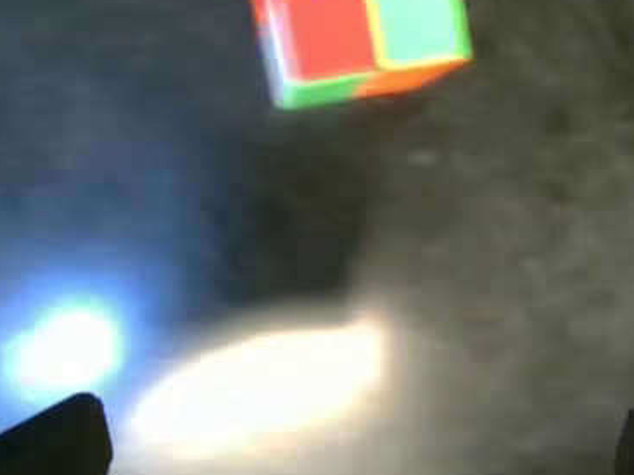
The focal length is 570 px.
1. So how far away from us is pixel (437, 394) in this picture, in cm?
Close to 19.2 cm.
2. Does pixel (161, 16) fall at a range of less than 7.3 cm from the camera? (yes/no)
no
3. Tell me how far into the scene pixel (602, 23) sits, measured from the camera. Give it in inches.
Depth: 7.0 in.
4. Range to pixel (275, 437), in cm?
19.1 cm from the camera.
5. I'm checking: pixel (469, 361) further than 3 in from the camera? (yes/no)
yes
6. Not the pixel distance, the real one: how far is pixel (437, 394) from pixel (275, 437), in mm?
I'd say 57 mm.
